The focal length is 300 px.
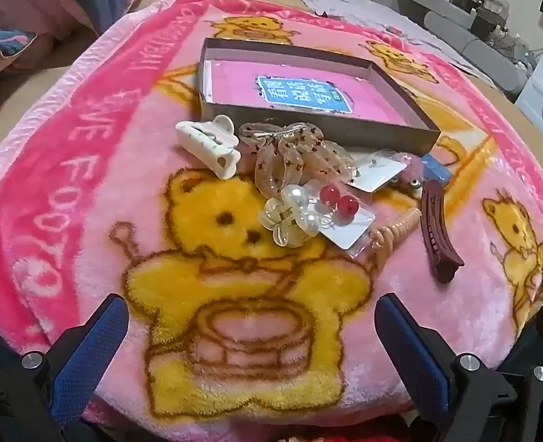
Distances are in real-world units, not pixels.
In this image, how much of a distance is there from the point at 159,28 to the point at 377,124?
489 mm

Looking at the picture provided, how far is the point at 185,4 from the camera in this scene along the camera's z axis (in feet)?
1.90

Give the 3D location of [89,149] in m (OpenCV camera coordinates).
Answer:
(-0.181, -0.072, 0.259)

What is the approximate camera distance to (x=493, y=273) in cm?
26.5

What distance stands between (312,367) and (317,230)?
0.337 feet

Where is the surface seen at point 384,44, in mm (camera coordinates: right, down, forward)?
(332, -499, 719)

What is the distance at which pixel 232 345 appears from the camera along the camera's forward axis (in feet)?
0.63

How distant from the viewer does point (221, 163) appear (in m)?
0.25

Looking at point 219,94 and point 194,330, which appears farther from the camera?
point 219,94

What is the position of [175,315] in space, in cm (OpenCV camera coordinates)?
(-6.3, 6.3, 18.8)

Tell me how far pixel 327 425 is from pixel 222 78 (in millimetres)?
443

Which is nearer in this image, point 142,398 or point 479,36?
point 142,398

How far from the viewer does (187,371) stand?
181 millimetres

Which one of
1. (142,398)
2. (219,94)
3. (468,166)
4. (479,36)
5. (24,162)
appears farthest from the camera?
(479,36)

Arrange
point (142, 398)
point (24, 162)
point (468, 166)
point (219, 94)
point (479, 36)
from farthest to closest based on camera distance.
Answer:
point (479, 36), point (468, 166), point (219, 94), point (24, 162), point (142, 398)

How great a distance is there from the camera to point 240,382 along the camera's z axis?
7.34 inches

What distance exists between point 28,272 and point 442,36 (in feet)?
8.86

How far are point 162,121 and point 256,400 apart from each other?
0.940 feet

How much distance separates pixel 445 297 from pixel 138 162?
30.7cm

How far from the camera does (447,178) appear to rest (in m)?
0.30

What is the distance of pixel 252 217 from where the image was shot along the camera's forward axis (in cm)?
23.8

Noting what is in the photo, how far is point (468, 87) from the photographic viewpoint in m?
0.68

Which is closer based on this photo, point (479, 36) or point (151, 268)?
point (151, 268)
